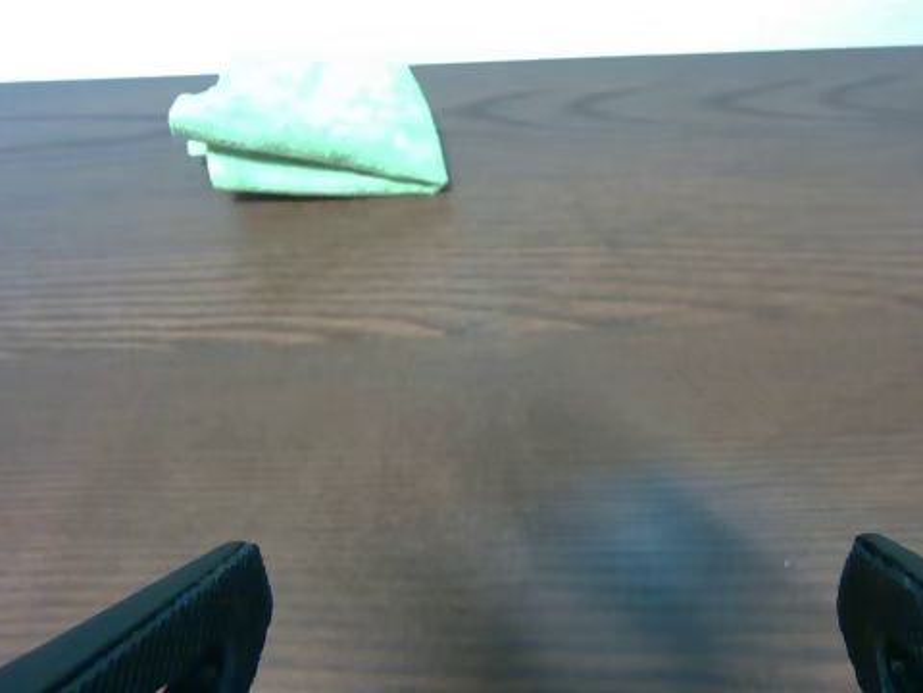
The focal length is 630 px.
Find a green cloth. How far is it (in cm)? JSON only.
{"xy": [300, 128], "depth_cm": 37.5}
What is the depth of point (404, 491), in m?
0.258
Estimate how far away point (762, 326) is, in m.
0.320
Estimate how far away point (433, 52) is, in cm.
57.6
